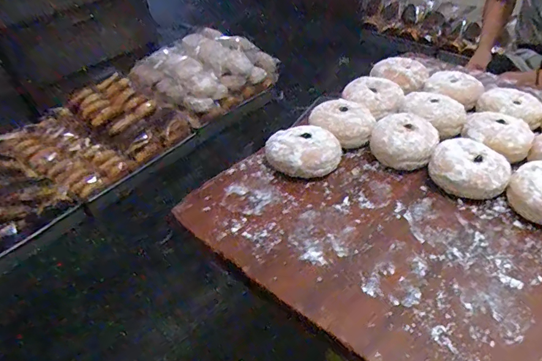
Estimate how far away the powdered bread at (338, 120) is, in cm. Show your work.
Edges: (316, 105), (367, 142)
Real size ≈ 8.6 cm
Size in pixels = √((367 - 316)² + (142 - 105)²) = 63 px
Focal length ≈ 410 px
Depth = focal length · real size / size in pixels = 410 · 8.6 / 63 = 56.0 cm
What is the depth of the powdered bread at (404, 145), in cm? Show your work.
Edges: (369, 140), (439, 140)
Real size ≈ 8.9 cm
Size in pixels = 439 - 369 = 70 px
Depth = focal length · real size / size in pixels = 410 · 8.9 / 70 = 52.1 cm
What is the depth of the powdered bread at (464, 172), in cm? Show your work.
Edges: (427, 168), (511, 168)
Real size ≈ 10.0 cm
Size in pixels = 511 - 427 = 84 px
Depth = focal length · real size / size in pixels = 410 · 10.0 / 84 = 48.8 cm
